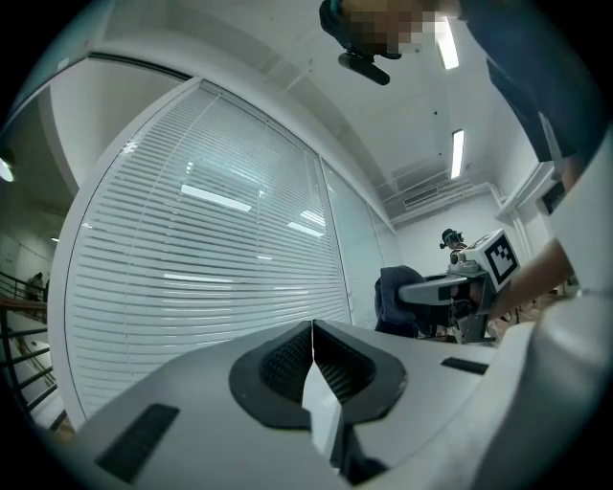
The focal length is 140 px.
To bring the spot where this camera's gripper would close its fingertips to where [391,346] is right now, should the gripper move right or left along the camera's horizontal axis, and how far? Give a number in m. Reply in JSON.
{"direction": "right", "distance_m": 0.034}

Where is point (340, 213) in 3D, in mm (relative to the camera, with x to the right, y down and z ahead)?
(257, -241, 1055)

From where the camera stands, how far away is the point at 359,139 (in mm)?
1872

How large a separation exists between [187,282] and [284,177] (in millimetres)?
651

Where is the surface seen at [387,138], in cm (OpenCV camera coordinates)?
(128.9, -171.5, 180.2)

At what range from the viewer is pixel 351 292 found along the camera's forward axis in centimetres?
83.3

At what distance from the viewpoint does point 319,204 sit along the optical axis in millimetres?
888

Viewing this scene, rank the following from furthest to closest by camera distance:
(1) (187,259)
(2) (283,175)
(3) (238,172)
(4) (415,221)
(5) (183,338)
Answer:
(4) (415,221), (2) (283,175), (3) (238,172), (1) (187,259), (5) (183,338)

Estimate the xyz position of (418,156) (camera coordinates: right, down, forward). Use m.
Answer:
(2.048, -1.644, 2.003)

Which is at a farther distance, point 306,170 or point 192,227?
point 306,170

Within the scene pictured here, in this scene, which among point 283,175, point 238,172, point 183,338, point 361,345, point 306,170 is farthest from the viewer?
point 306,170

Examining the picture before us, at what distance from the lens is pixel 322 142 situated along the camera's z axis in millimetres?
1329

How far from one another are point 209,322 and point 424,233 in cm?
361.2

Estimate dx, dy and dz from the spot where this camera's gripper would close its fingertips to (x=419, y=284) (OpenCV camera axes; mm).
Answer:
(153, 2, 62)

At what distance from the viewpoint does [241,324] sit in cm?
35.7

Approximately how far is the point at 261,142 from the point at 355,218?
96.9 cm

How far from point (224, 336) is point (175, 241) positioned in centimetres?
27.6

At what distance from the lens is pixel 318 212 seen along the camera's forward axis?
850 mm

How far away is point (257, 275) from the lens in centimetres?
45.1

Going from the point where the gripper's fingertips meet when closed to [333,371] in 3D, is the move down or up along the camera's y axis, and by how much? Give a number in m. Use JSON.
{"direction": "down", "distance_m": 0.026}

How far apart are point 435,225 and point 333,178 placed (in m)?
2.819

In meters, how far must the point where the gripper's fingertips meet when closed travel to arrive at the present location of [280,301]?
0.409

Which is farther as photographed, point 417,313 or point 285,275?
point 285,275

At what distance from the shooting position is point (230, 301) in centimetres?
35.9

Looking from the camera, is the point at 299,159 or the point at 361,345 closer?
the point at 361,345

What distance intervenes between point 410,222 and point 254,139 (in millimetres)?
3404

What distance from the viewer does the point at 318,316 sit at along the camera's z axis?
0.585m
